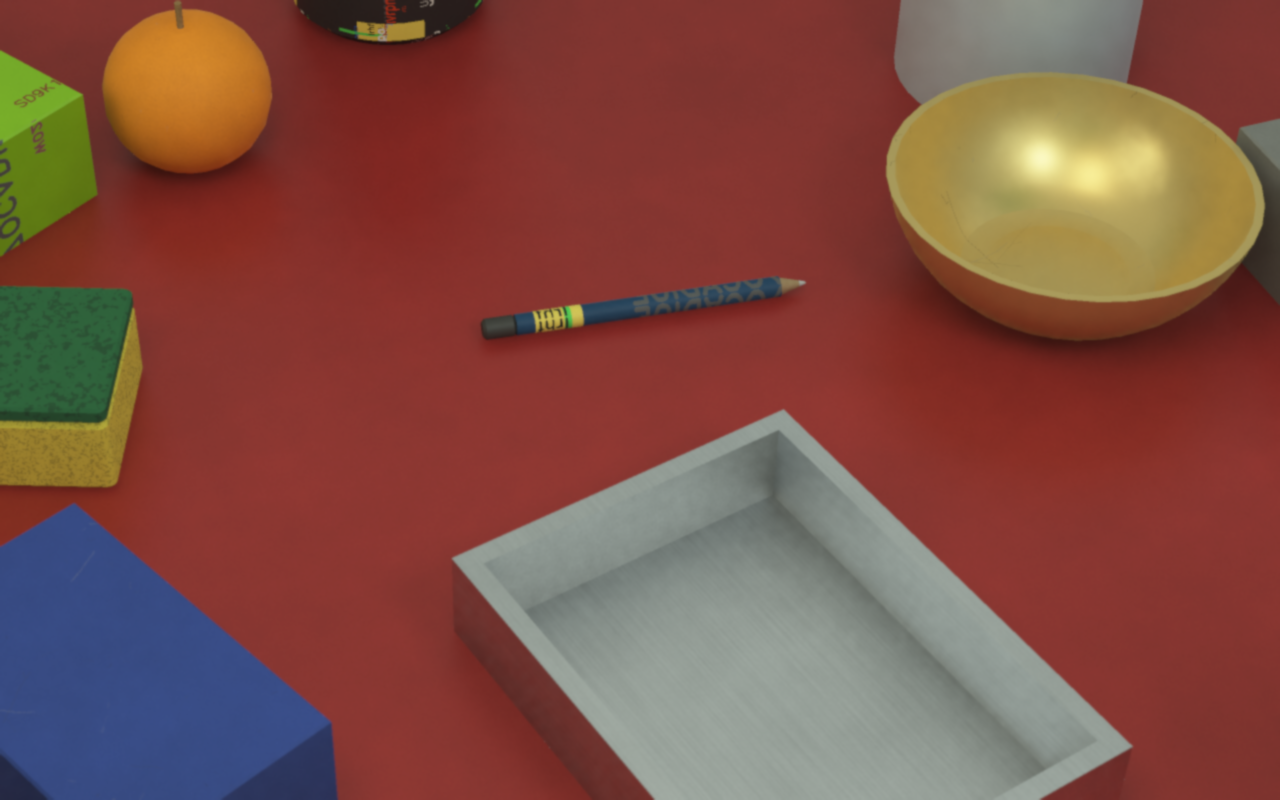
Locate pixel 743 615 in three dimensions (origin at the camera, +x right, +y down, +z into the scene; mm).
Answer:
(31, 65, 749)

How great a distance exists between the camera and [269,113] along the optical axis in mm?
936

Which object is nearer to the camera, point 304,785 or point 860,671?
point 304,785

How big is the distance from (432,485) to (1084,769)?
9.19 inches

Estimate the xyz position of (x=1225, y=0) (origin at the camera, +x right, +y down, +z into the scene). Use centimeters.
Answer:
(24.1, -16.4, 101.4)

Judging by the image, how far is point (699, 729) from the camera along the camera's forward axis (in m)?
0.715

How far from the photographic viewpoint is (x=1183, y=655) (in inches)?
29.39

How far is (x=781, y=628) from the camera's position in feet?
2.445

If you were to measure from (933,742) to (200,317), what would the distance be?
299 millimetres

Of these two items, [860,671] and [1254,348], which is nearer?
[860,671]

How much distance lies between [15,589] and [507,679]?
14.2 centimetres

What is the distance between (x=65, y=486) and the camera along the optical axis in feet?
2.575

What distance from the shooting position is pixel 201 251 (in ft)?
2.866

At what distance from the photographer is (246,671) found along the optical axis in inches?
26.06

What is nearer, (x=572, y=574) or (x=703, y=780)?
(x=703, y=780)

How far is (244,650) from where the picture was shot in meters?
0.667

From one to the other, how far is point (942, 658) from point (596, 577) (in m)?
0.108

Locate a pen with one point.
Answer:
(636,307)
